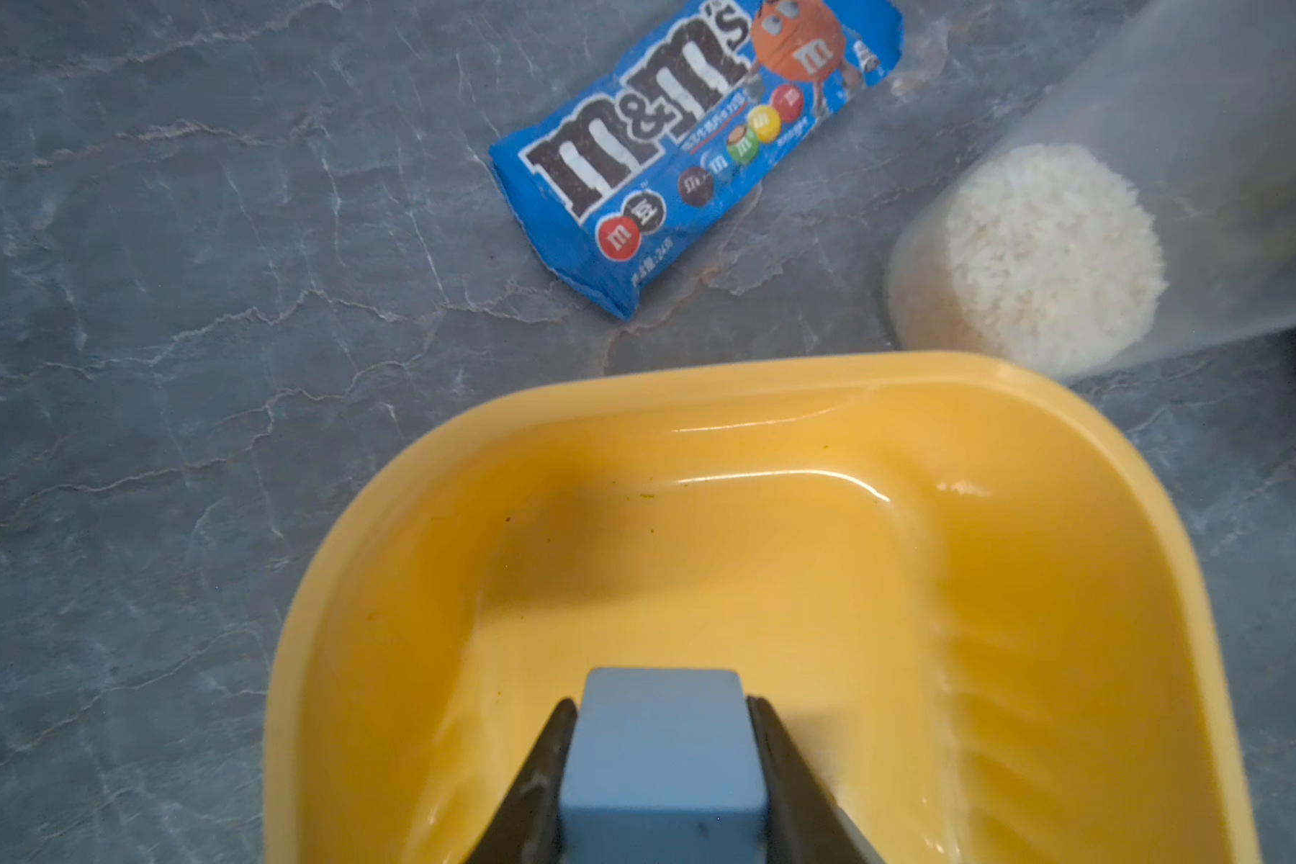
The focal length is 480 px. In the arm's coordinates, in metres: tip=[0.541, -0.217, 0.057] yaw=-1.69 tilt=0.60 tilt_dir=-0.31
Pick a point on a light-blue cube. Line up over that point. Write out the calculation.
Light-blue cube: at (662, 756)
Going straight down, the gripper lands at: (661, 709)
Error right in the image: about -0.003 m
Error up in the image: about 0.002 m
Image right, in the arm's axes = (cos(yaw), sin(yaw)) = (cos(-1.69), sin(-1.69)) = (-0.119, -0.993)
Image up, in the arm's axes = (-sin(yaw), cos(yaw)) = (0.993, -0.119)
Move = error right * image right + error up * image up = -0.003 * (-0.119, -0.993) + 0.002 * (0.993, -0.119) = (0.002, 0.003) m
New position = tip + move = (0.541, -0.217) + (0.002, 0.003) = (0.543, -0.214) m
Length of the move = sqrt(0.002^2 + 0.003^2) = 0.004 m
Lined up before moving (within 0.02 m)? 0.004 < 0.02, so yes
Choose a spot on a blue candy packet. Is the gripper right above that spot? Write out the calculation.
Blue candy packet: at (692, 150)
Going straight down, the gripper lands at: (661, 709)
Error right in the image: about 0.014 m
Error up in the image: about 0.137 m
Image right, in the arm's axes = (cos(yaw), sin(yaw)) = (cos(-1.69), sin(-1.69)) = (-0.119, -0.993)
Image up, in the arm's axes = (-sin(yaw), cos(yaw)) = (0.993, -0.119)
Move = error right * image right + error up * image up = 0.014 * (-0.119, -0.993) + 0.137 * (0.993, -0.119) = (0.134, -0.030) m
New position = tip + move = (0.541, -0.217) + (0.134, -0.030) = (0.675, -0.247) m
Length of the move = sqrt(0.134^2 + (-0.030)^2) = 0.137 m
Lined up (within 0.02 m)? 0.137 >= 0.02, so no
